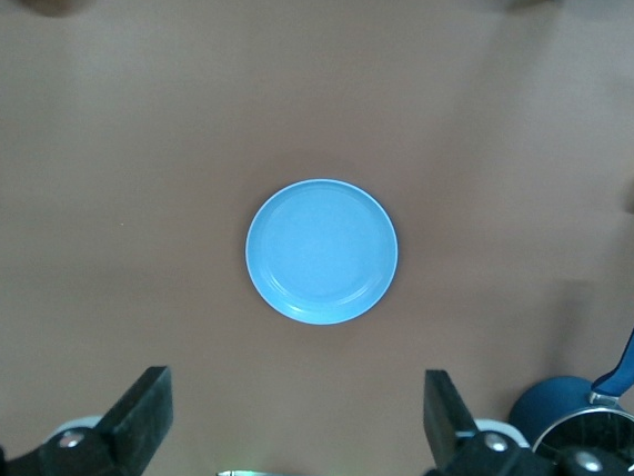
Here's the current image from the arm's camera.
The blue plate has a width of 20.1 cm.
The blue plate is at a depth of 57.9 cm.
